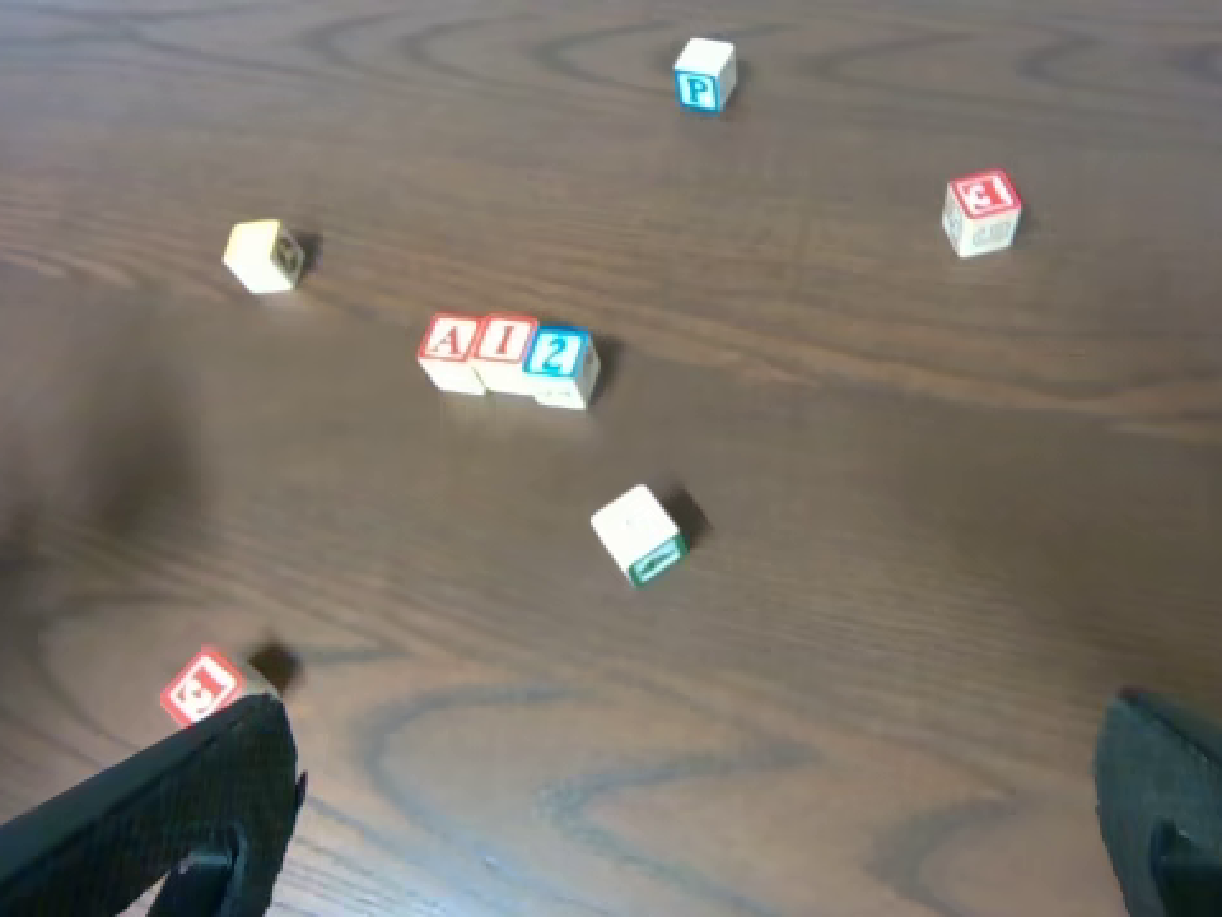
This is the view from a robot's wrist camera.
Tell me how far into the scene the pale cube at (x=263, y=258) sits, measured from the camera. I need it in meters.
0.491 m.

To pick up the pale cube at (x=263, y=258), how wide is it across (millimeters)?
50 mm.

